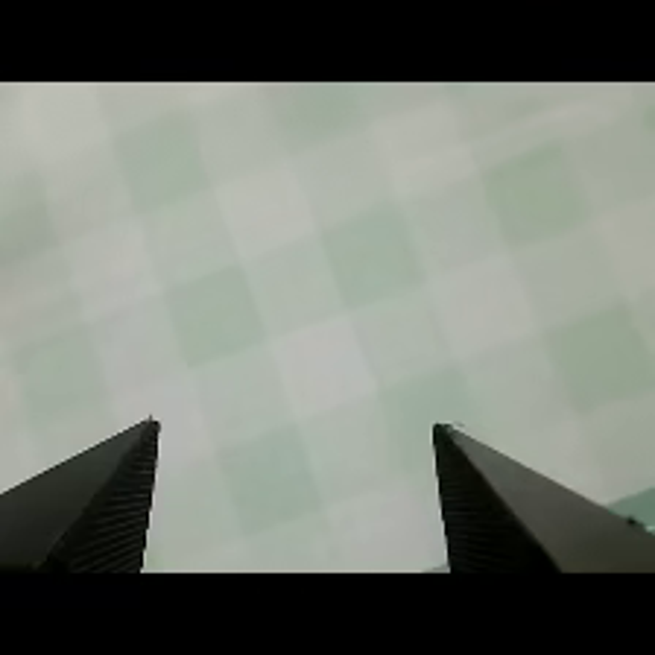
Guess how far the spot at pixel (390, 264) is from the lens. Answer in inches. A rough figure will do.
13 inches
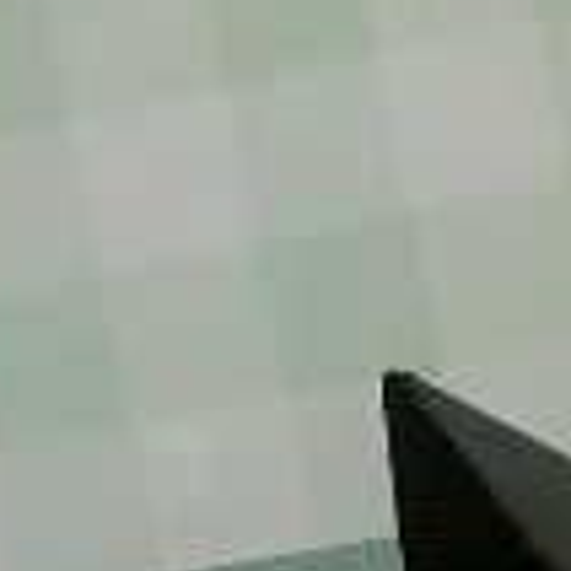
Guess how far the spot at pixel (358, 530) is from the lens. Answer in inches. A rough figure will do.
13 inches
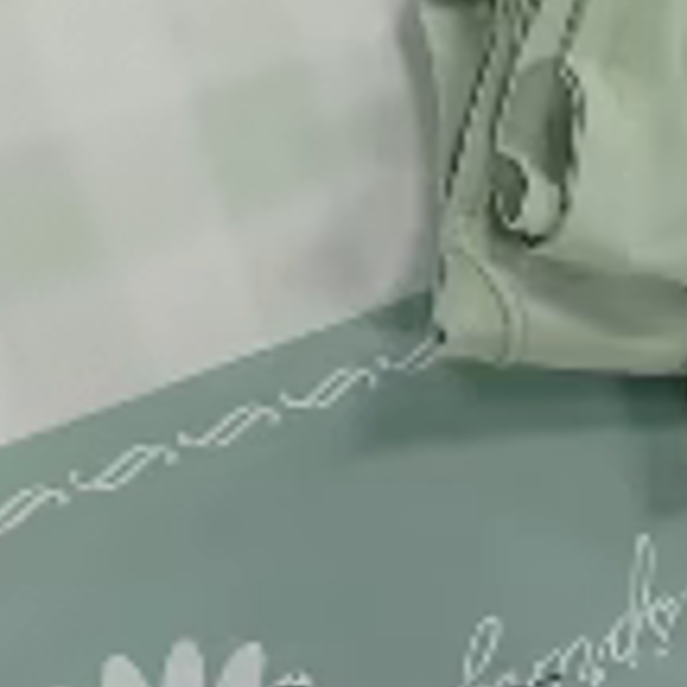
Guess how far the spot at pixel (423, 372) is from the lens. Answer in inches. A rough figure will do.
19 inches
